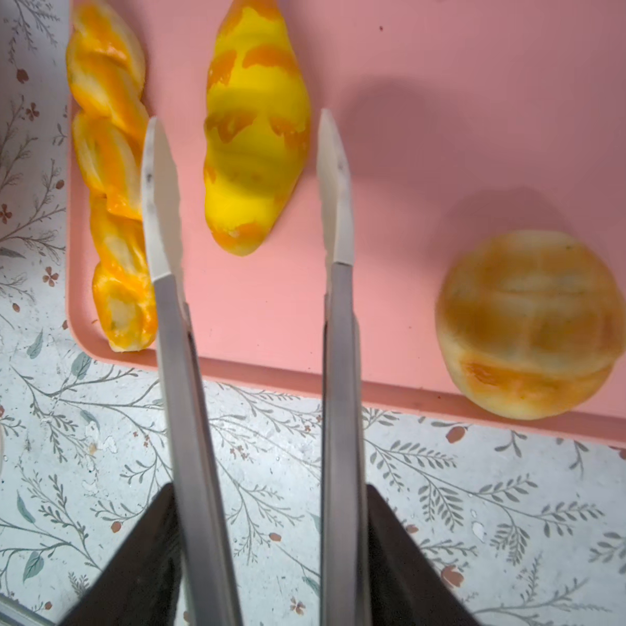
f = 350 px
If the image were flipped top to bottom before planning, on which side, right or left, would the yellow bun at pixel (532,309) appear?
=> Right
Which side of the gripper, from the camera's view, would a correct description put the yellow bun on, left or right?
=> Right
